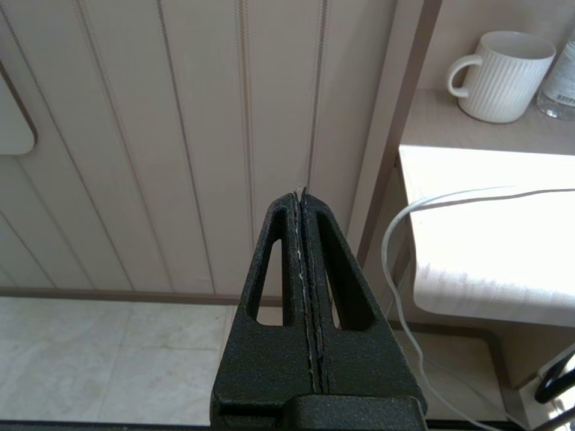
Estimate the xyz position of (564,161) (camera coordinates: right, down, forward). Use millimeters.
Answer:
(356, -70, 521)

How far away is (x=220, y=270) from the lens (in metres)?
1.06

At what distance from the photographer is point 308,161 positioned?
0.78 meters

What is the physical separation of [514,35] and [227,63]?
1.373 feet

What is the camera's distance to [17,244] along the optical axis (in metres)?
1.00

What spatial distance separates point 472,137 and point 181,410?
35.33 inches

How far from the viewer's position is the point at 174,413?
958 millimetres

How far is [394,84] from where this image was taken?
1.649 feet

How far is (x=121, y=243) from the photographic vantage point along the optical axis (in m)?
0.99

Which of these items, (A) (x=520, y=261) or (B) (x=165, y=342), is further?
(B) (x=165, y=342)

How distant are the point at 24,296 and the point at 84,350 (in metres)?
0.31

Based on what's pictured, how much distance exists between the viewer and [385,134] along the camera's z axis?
1.711 feet

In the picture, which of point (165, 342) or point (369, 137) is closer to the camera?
point (369, 137)

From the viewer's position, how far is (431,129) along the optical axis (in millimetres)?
558

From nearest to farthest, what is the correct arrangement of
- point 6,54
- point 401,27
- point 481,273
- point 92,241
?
point 481,273
point 401,27
point 6,54
point 92,241

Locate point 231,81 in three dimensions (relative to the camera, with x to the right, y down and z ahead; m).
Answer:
(-0.096, -0.227, 0.658)

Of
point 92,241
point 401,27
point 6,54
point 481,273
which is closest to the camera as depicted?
point 481,273

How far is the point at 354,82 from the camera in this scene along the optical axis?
0.66 meters

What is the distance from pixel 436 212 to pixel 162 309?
3.068 ft

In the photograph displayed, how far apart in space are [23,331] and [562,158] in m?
1.36

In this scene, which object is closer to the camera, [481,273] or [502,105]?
[481,273]

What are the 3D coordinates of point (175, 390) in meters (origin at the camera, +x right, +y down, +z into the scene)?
(-0.293, 0.459, 0.994)

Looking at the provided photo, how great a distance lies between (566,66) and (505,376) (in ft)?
2.80
